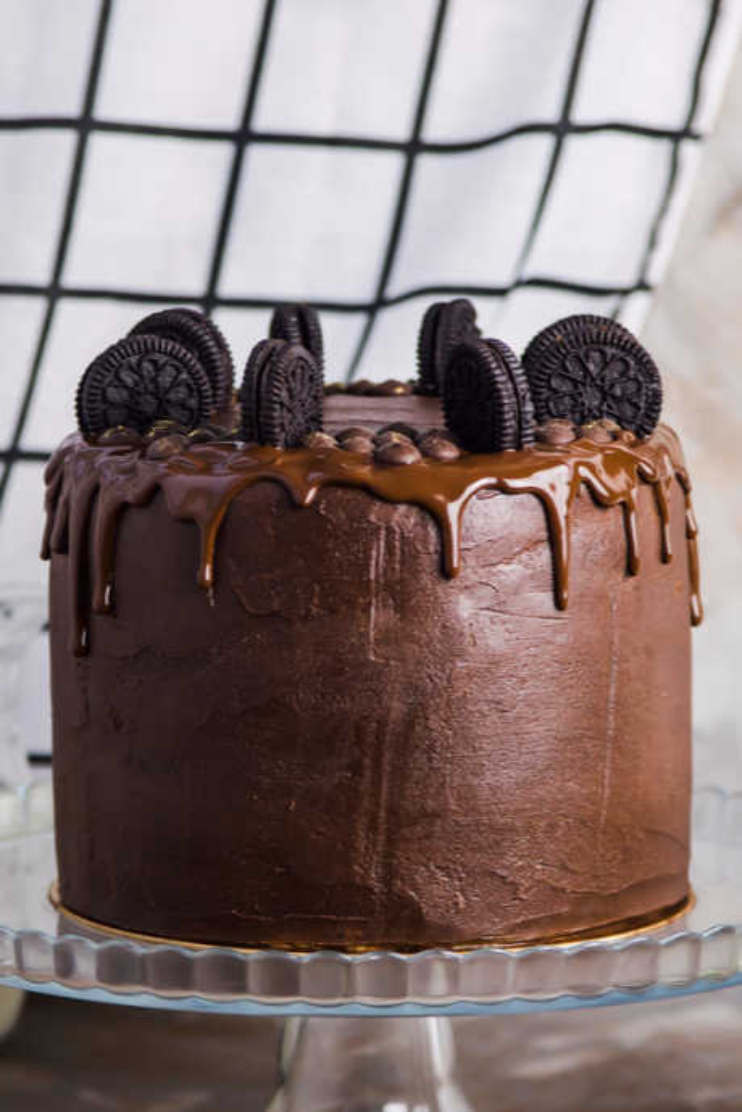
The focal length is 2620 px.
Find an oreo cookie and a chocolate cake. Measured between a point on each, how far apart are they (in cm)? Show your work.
Oreo cookie: at (592, 374), depth ≈ 82.2 cm
Chocolate cake: at (373, 640), depth ≈ 75.7 cm
Gap across the image ≈ 10.7 cm
Depth gap = 82.2 - 75.7 = 6.5 cm
Total distance = √(gap across the image² + depth gap²) = √(10.7² + 6.5²) = 12.5 cm
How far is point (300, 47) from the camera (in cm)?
108.7
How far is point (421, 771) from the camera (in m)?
0.763
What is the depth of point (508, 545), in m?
0.766
